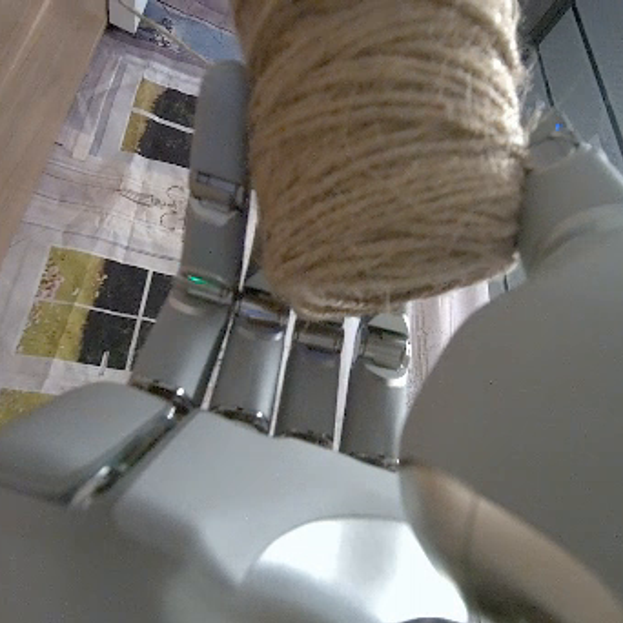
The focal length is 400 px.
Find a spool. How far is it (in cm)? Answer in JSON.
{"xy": [387, 135], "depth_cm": 7.6}
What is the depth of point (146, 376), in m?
0.092
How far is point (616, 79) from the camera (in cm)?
157.7
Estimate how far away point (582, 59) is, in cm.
175.9
